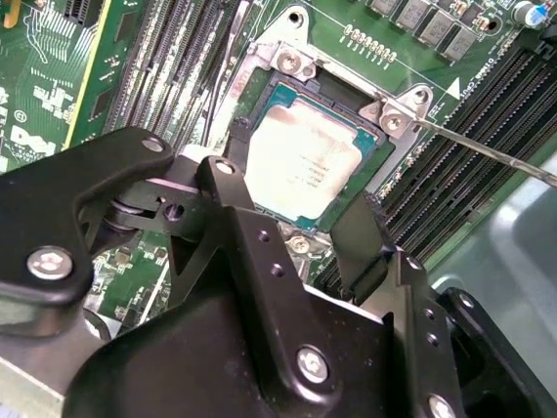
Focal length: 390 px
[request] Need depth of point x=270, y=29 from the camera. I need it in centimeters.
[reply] 13.7 centimeters.
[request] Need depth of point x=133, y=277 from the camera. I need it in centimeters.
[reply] 20.7 centimeters.
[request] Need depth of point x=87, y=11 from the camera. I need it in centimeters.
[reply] 12.7 centimeters.
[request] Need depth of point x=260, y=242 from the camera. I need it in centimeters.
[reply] 8.3 centimeters.
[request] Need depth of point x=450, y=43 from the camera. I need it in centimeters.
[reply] 13.4 centimeters.
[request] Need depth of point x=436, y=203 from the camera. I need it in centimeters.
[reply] 17.4 centimeters.
